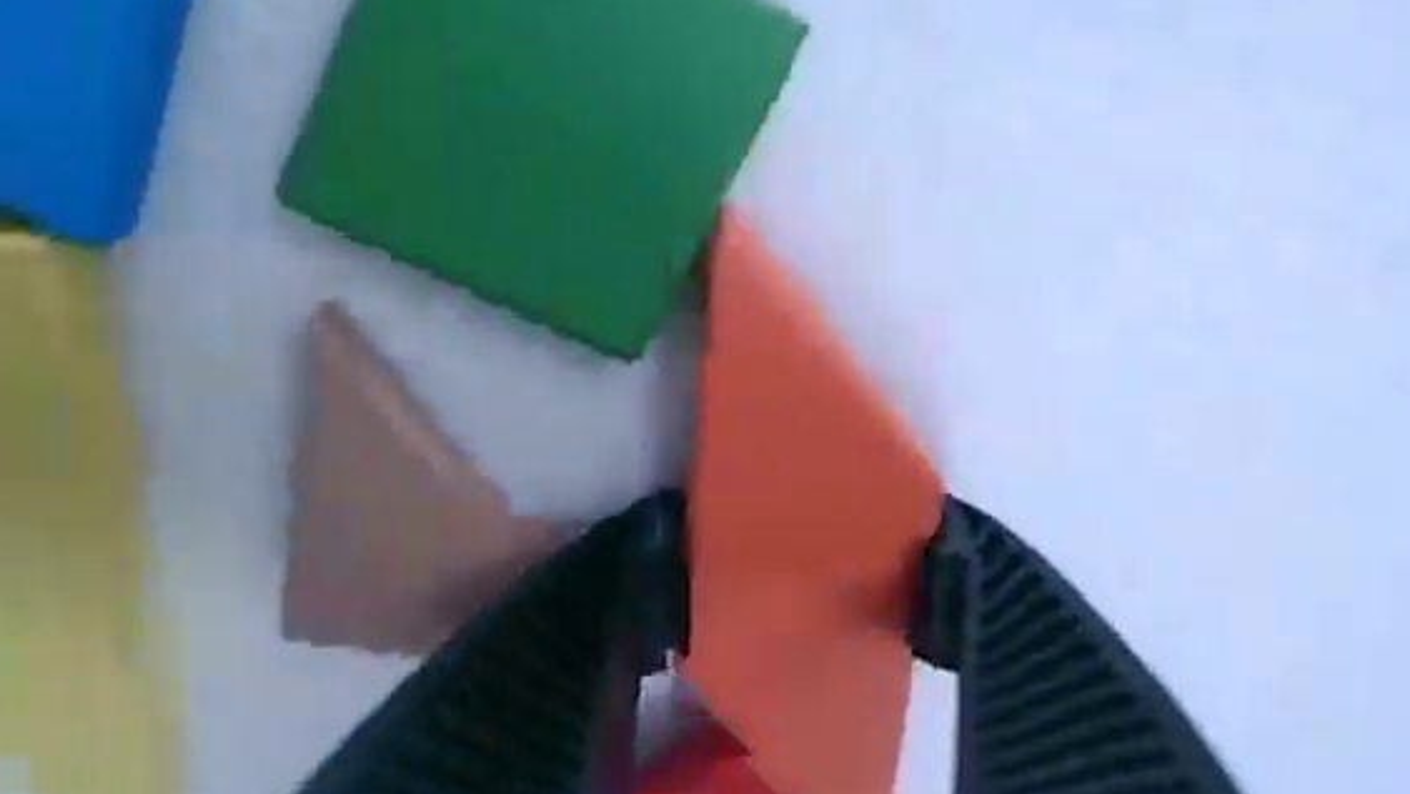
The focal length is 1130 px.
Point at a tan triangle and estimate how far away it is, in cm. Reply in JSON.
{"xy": [379, 509], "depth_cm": 10.5}
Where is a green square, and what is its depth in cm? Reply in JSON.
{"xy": [544, 131], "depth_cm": 9.6}
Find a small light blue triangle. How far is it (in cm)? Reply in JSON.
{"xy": [103, 33], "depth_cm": 9.0}
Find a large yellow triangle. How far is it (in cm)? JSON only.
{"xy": [66, 509], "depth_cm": 10.2}
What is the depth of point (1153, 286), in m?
0.11
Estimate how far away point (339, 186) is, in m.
0.10
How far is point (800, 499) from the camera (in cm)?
10.9
